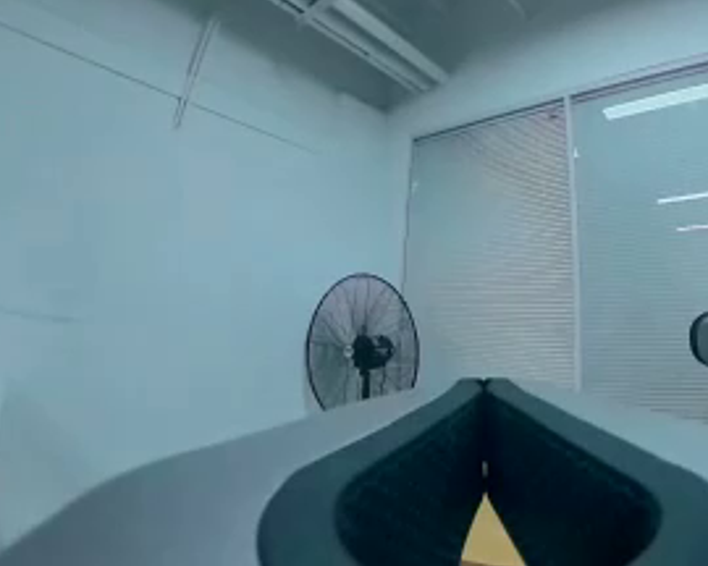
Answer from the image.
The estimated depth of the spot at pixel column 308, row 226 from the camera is 249.0 cm.
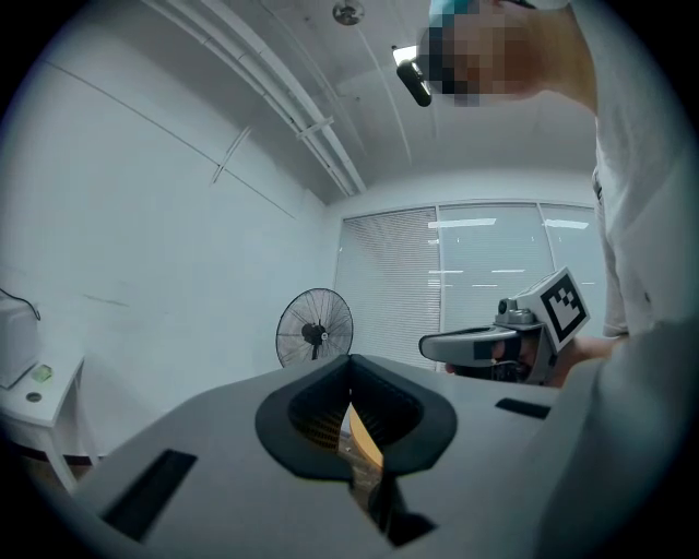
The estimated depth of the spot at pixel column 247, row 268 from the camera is 125.1 cm.
